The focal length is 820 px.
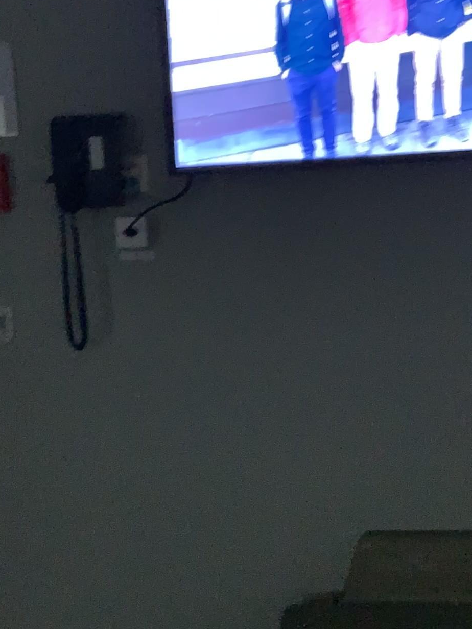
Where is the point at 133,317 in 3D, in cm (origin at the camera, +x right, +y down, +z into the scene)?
(-24, 1, 195)

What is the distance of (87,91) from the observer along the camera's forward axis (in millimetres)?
1863

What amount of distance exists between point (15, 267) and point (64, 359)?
0.25 m

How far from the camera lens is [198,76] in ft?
5.79

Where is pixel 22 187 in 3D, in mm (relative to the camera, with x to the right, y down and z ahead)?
(-504, -301, 1914)

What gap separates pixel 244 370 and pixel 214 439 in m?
0.19

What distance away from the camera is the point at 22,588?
82.6 inches

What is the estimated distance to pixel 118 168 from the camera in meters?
1.82

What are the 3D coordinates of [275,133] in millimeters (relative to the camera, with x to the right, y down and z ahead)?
(85, -393, 1760)

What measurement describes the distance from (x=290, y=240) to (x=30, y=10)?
31.4 inches

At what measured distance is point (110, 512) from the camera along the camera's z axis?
2.04m

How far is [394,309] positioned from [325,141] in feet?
1.37

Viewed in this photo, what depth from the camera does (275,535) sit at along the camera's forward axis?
6.56 ft

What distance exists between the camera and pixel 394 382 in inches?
75.0

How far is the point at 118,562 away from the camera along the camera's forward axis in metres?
2.06

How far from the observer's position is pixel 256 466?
198cm
